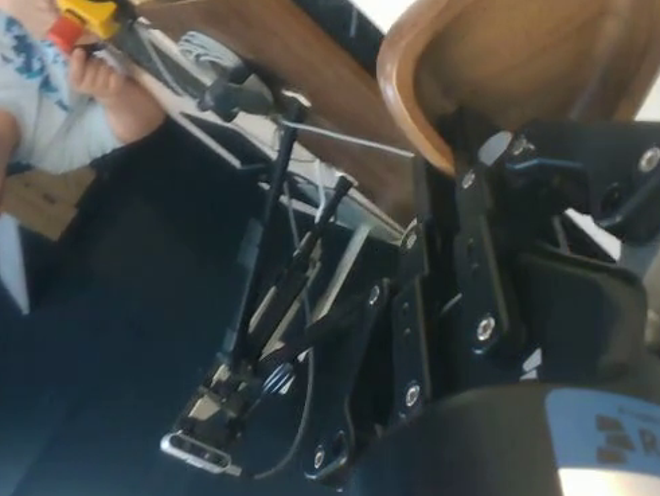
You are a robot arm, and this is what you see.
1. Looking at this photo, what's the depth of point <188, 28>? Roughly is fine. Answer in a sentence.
From where the picture was taken, point <188, 28> is about 3 ft away.
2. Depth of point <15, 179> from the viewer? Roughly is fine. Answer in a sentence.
The range from the camera to point <15, 179> is 10 ft.
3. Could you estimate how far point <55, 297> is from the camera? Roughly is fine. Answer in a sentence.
From the lens, point <55, 297> is about 10 ft away.
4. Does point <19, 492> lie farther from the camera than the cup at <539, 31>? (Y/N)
Y
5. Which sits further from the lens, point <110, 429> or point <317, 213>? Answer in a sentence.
Comparing point <110, 429> and point <317, 213>, the more distant object is point <110, 429>.
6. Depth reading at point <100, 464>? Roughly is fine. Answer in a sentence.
The distance from the camera to point <100, 464> is 8 ft.
